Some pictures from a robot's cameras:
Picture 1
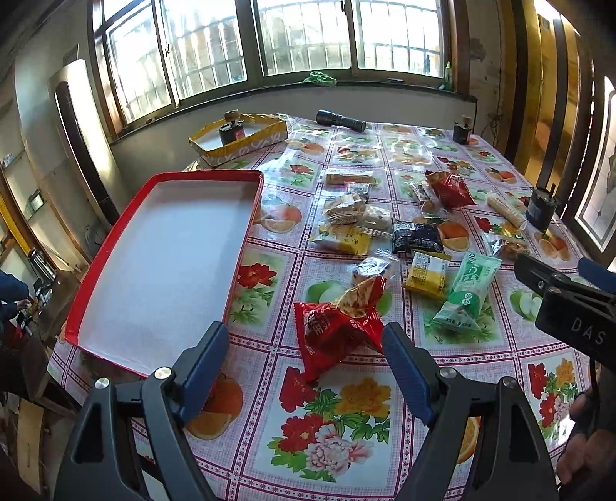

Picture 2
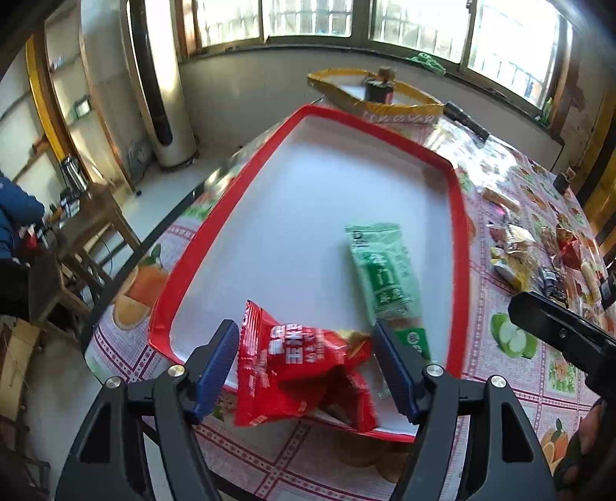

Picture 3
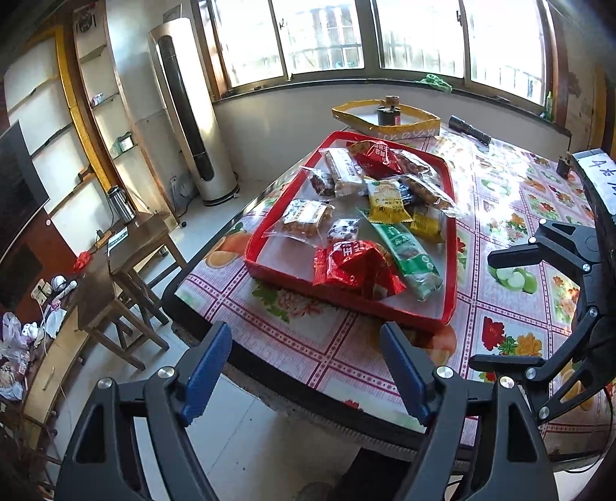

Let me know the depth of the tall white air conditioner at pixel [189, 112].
The depth at the tall white air conditioner at pixel [189, 112] is 1365mm.
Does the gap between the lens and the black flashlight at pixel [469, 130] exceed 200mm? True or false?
true
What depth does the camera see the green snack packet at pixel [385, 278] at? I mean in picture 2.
The distance between the lens and the green snack packet at pixel [385, 278] is 161mm.
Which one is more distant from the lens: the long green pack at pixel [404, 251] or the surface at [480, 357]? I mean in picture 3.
Comparing the surface at [480, 357] and the long green pack at pixel [404, 251], the more distant object is the long green pack at pixel [404, 251].
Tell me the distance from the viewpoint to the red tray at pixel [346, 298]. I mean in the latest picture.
Measured from the camera, the red tray at pixel [346, 298] is 200mm away.
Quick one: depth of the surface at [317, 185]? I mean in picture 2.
Measured from the camera, the surface at [317, 185] is 218mm away.
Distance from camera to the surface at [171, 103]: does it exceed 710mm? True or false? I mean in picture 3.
true
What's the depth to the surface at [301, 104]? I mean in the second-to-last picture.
The surface at [301, 104] has a depth from the camera of 1293mm.
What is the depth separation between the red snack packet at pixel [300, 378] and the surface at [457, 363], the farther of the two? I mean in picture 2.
From the viewpoint, the surface at [457, 363] is farther than the red snack packet at pixel [300, 378] by approximately 28mm.
